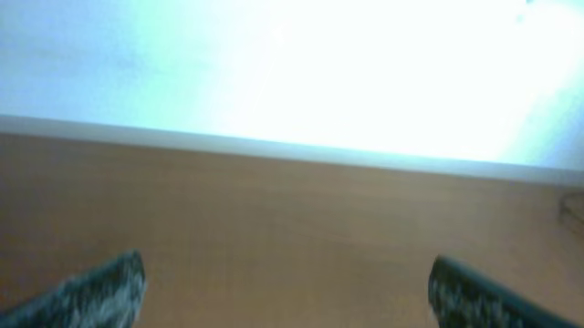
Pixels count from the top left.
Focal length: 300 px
Q1. Check whether the distance from the camera to point (134, 181) is below 80cm.
A1. Yes

Q2. Which object lies further away from the lens, point (216, 230) or point (517, 199)?
A2. Point (517, 199), by depth.

Q3. Can you tell how far point (341, 240) is from the camera, in centimetres? Round it.
A3. The depth is 45cm.

